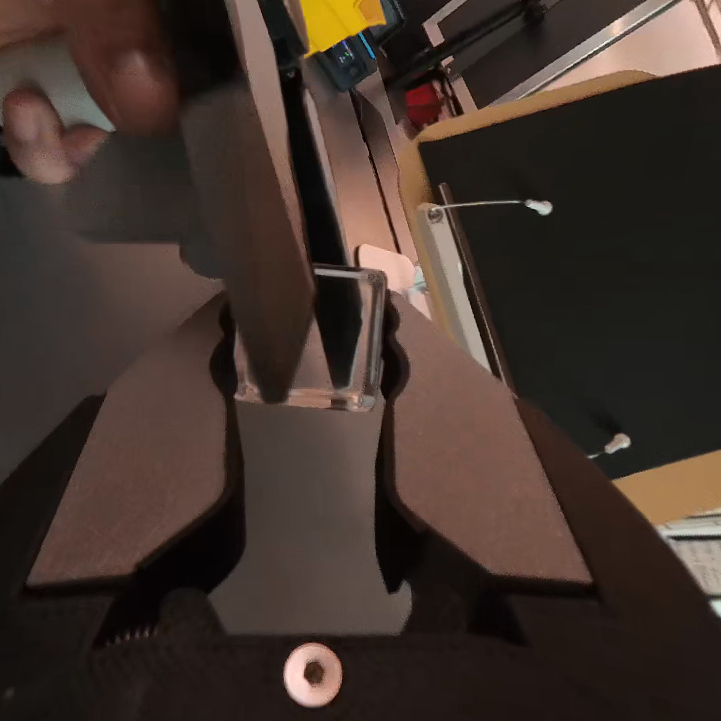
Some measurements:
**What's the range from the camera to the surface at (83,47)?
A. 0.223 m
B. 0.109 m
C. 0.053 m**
B

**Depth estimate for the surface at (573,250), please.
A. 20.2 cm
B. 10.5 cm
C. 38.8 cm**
C

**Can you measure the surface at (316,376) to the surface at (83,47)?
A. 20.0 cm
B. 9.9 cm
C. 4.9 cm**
B

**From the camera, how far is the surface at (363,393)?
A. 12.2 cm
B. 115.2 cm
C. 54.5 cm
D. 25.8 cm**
A

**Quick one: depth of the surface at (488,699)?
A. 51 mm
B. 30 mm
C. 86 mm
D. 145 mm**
A

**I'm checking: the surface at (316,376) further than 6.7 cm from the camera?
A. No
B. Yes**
B

